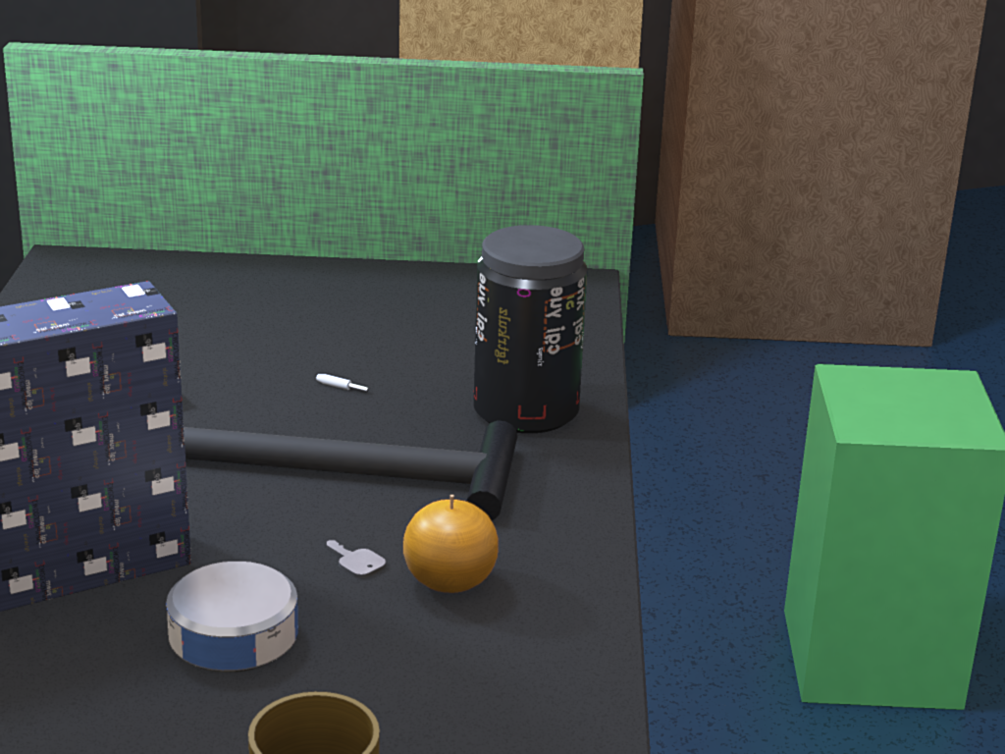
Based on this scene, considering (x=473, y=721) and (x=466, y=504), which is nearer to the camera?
(x=473, y=721)

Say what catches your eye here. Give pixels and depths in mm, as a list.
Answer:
- can [233,617]: 1133 mm
- key [357,561]: 1252 mm

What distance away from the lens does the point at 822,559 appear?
2.46 meters

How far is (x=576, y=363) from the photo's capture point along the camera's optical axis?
142.4 cm

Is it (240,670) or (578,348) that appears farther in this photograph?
(578,348)

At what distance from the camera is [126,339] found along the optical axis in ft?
3.77

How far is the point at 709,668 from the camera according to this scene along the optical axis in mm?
2647

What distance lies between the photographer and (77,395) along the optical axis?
3.767 ft

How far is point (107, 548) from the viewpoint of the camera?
1.21 meters

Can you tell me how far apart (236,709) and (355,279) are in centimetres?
66.5

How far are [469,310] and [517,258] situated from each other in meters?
0.28

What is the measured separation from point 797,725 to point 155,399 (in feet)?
5.19

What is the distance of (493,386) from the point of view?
1420 millimetres

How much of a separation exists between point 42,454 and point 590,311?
0.64 meters

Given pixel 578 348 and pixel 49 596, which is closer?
pixel 49 596

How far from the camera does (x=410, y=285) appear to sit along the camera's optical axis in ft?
5.54

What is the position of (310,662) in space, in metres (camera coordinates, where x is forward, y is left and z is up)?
(1.151, 0.125, -0.186)

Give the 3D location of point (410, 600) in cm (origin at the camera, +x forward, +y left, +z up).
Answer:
(121.7, 6.3, -15.4)
